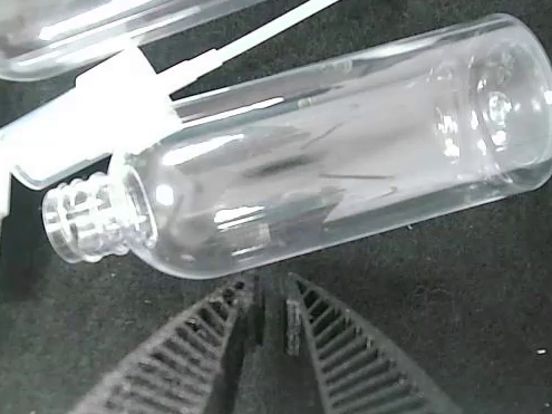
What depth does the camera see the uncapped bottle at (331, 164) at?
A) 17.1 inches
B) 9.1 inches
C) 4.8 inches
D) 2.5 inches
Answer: C)
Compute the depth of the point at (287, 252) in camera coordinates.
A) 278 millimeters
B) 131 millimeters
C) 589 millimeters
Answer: B)
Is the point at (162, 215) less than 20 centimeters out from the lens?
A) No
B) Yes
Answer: B)
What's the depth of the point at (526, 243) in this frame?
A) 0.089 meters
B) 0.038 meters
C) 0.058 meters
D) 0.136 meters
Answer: D)
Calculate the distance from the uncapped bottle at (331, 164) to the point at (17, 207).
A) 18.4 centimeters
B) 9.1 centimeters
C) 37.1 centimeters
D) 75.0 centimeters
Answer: B)
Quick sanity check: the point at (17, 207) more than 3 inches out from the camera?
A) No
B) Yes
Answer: B)
